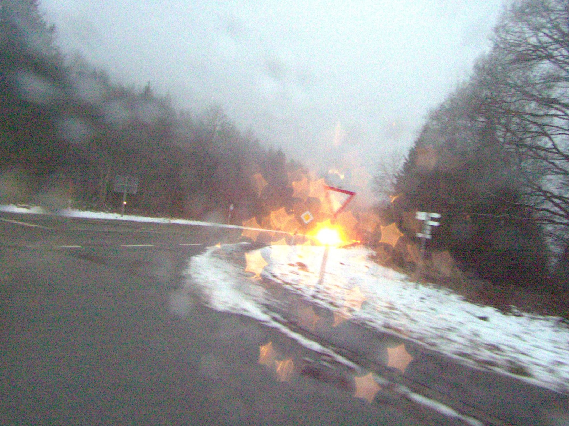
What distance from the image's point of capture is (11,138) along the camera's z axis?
30022mm

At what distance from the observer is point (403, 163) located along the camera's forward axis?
25108 millimetres

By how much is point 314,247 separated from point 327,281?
14.8 meters

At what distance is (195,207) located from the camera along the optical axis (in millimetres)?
57058

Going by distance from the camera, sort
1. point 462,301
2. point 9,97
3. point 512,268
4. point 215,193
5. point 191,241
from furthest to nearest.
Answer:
point 215,193, point 9,97, point 512,268, point 191,241, point 462,301

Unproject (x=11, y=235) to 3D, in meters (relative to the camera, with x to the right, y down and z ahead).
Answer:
(-7.97, 0.65, 10.53)

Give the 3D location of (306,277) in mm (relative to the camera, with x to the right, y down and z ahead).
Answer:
(629, 1739, 9808)

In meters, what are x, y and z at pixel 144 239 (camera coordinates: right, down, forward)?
(-5.59, 1.04, 14.25)

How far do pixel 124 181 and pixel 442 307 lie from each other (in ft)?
89.1

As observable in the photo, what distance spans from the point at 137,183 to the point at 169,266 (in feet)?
71.4

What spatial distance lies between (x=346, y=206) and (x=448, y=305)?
4.25 meters

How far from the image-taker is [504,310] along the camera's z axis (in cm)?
1039

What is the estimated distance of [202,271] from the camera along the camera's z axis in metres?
8.55

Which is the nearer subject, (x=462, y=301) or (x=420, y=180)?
(x=462, y=301)

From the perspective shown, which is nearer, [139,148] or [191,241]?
[191,241]

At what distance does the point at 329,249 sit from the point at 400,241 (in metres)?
5.99

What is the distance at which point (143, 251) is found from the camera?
11.2m

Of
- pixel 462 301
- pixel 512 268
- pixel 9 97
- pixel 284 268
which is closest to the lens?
pixel 284 268

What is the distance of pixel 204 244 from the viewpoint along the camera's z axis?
16162mm

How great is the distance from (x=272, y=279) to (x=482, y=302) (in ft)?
24.5

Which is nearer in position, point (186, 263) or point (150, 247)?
point (186, 263)

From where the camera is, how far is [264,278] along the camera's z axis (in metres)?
8.85

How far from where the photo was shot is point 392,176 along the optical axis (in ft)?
82.5
